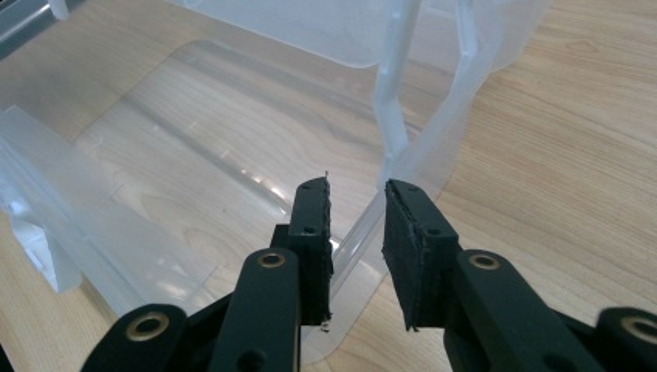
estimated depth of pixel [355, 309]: 190 mm
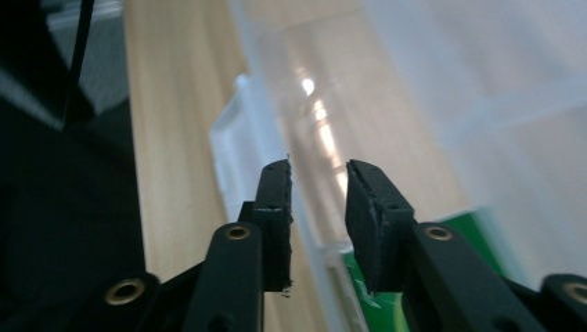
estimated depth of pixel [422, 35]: 284 mm
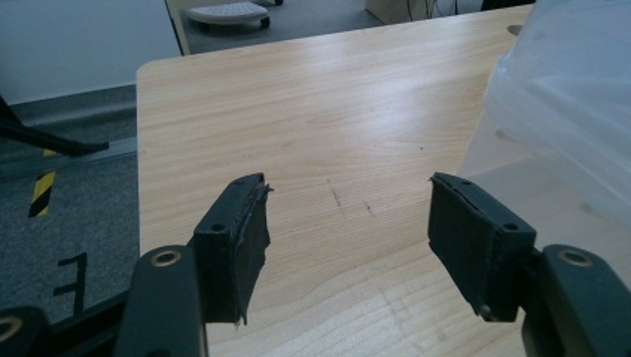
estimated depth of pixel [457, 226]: 86 mm
